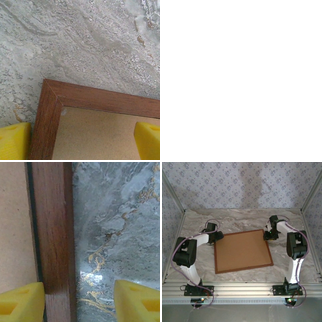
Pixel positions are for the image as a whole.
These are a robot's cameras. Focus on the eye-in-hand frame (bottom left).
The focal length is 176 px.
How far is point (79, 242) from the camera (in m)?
0.101
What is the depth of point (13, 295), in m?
0.075
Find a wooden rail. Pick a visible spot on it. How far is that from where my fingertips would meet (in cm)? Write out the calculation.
Where the fingertips would meet: pixel (79, 289), depth ≈ 9.3 cm
Wooden rail: pixel (52, 205), depth ≈ 8.6 cm
Ahead = object depth - fingertip depth = 8.6 - 9.3 = -0.7 cm
Right of the fingertips ≈ -1.3 cm
Down from the fingertips ≈ -4.4 cm
Distance = √(ahead² + right² + down²) = √((-0.7)² + (-1.3)² + (-4.4)²) = 4.6 cm
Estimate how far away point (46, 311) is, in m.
0.109
